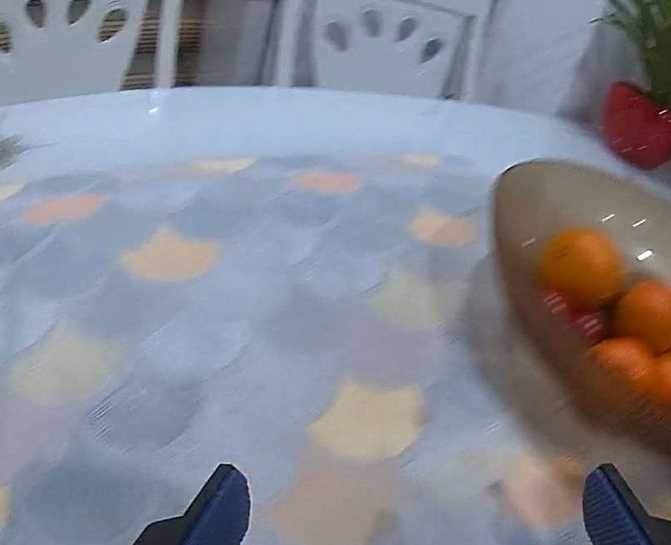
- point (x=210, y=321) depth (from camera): 26 cm
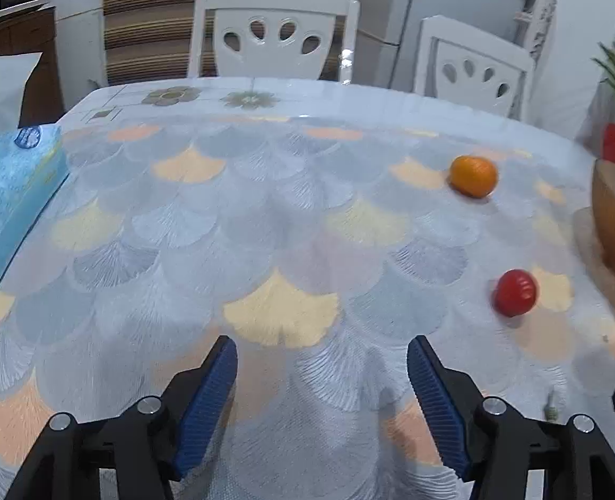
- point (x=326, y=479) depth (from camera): 10 cm
